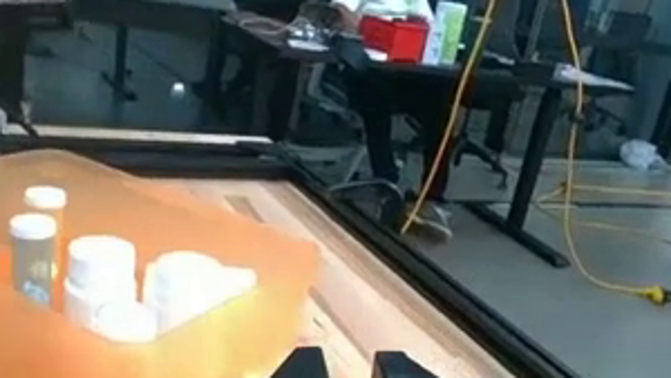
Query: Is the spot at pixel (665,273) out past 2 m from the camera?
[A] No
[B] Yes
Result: B
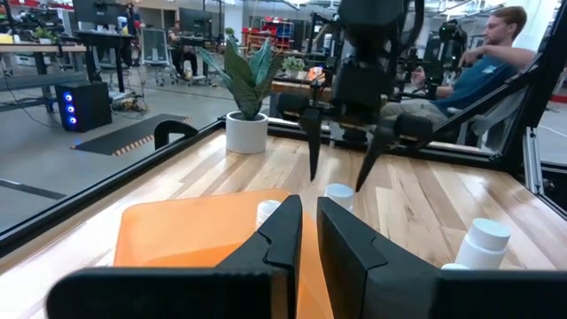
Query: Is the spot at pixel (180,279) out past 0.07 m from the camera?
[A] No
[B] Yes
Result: A
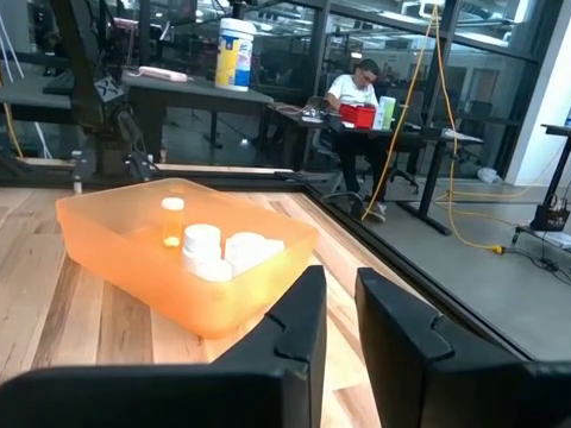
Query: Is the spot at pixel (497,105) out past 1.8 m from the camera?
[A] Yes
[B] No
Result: A
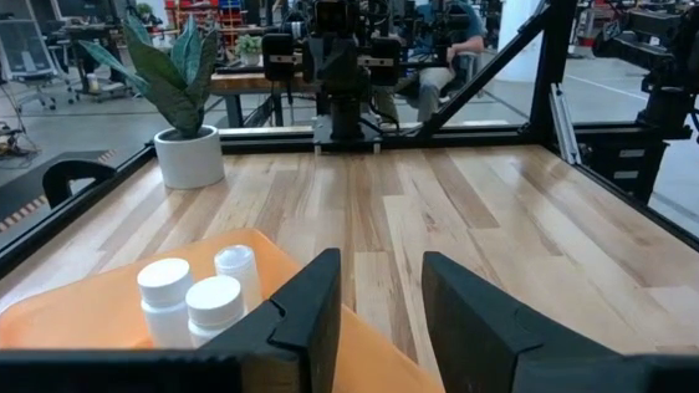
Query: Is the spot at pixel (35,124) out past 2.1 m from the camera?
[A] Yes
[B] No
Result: A
